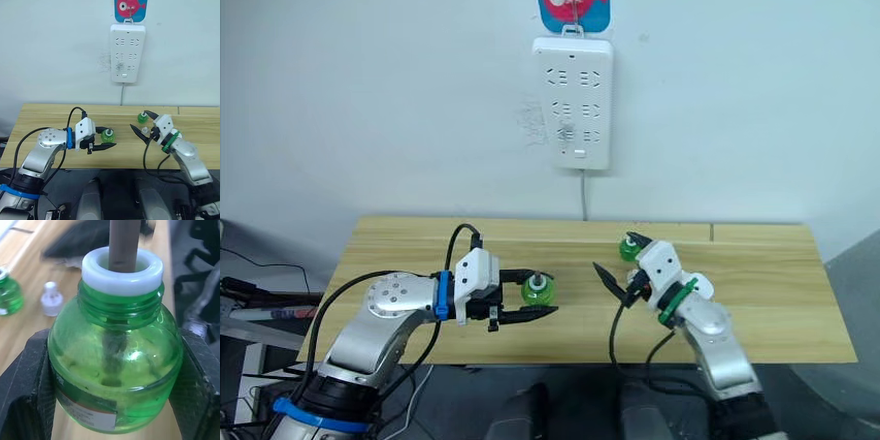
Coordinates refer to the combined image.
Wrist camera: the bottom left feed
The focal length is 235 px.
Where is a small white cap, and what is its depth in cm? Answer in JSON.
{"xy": [51, 297], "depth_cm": 27.4}
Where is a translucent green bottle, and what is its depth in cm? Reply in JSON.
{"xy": [113, 365], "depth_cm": 6.3}
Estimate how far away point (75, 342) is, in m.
0.067
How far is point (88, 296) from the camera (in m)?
0.064
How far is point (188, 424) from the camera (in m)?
0.069
